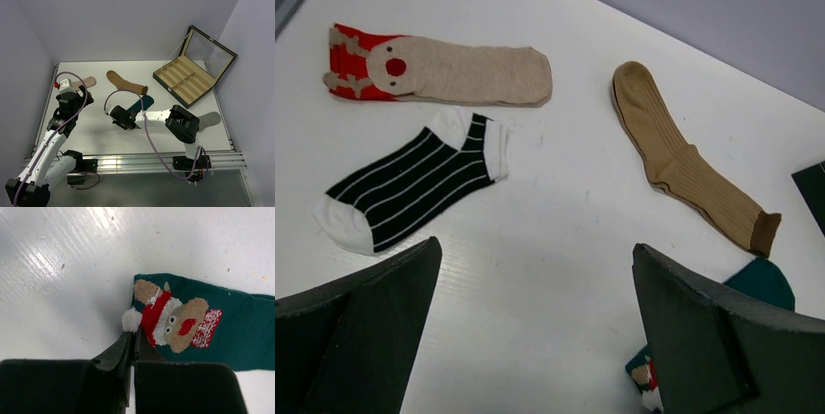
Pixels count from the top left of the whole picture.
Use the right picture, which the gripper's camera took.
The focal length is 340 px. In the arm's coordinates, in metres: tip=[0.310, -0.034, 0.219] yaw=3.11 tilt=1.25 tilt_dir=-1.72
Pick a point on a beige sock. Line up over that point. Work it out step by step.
Beige sock: at (448, 74)
Where the gripper would land: (477, 295)
Gap right in the image ≈ -0.057 m
Gap up in the image ≈ 0.242 m
Image right, in the arm's axes = (cos(yaw), sin(yaw)) = (cos(3.11), sin(3.11)) = (-1.000, 0.032)
Image up, in the arm's axes = (-sin(yaw), cos(yaw)) = (-0.032, -1.000)
Move = gap right × image right + gap up × image up = -0.057 × (-1.000, 0.032) + 0.242 × (-0.032, -1.000) = (0.049, -0.244) m
New position = tip + move = (0.310, -0.034) + (0.049, -0.244) = (0.359, -0.278) m
Length of the move = √(0.049² + (-0.244)²) = 0.249 m
Lined up before moving (within 0.02 m)? 0.249 ≥ 0.02, so no
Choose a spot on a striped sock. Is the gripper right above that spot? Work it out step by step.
Striped sock: at (412, 185)
Where the gripper would land: (477, 295)
Gap right in the image ≈ -0.075 m
Gap up in the image ≈ 0.103 m
Image right, in the arm's axes = (cos(yaw), sin(yaw)) = (cos(3.11), sin(3.11)) = (-1.000, 0.032)
Image up, in the arm's axes = (-sin(yaw), cos(yaw)) = (-0.032, -1.000)
Move = gap right × image right + gap up × image up = -0.075 × (-1.000, 0.032) + 0.103 × (-0.032, -1.000) = (0.072, -0.105) m
New position = tip + move = (0.310, -0.034) + (0.072, -0.105) = (0.382, -0.139) m
Length of the move = √(0.072² + (-0.105)²) = 0.127 m
Lined up (within 0.02 m)? 0.127 ≥ 0.02, so no
